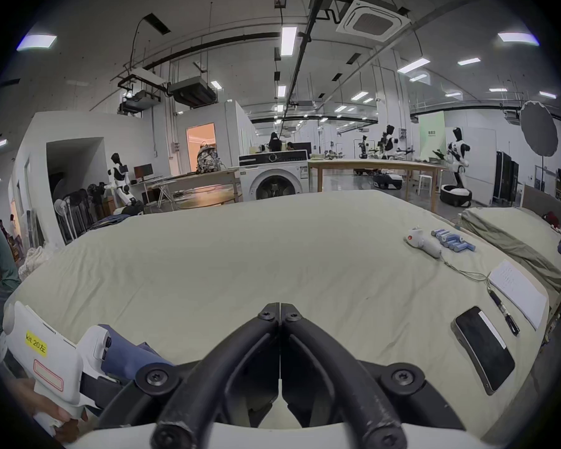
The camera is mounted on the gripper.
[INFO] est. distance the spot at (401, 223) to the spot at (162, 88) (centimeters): 659
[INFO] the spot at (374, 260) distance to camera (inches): 15
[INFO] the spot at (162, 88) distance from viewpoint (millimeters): 3592
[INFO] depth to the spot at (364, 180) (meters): 5.34
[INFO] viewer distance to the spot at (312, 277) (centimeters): 35
